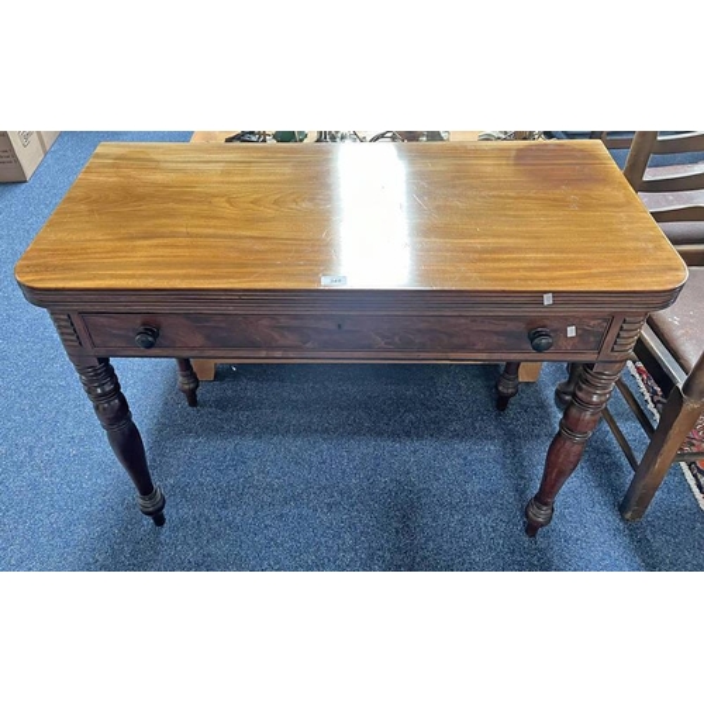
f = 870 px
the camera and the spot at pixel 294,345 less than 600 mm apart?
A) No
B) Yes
A

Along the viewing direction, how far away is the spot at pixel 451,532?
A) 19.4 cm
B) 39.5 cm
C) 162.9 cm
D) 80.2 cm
C

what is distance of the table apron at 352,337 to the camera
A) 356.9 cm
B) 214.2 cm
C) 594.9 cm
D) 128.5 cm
D

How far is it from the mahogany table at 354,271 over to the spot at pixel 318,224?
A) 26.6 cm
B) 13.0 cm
B

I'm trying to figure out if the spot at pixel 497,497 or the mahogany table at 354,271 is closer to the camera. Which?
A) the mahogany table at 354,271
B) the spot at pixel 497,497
A

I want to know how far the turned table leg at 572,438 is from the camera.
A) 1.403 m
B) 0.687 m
A

